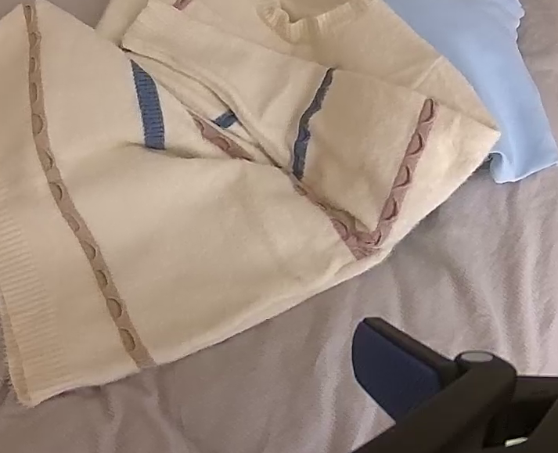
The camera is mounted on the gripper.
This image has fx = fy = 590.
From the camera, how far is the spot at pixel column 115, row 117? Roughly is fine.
~0.56 meters.
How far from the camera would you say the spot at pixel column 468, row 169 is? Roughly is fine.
~0.55 meters.
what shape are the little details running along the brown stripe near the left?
small curved scallops
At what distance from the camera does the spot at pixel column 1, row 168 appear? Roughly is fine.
~0.55 meters.
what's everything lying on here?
a wrinkled greyish fabric sheet
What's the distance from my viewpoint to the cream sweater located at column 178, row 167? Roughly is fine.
~0.58 meters.
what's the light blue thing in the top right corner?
it's a piece of smooth light blue fabric, maybe a garment.
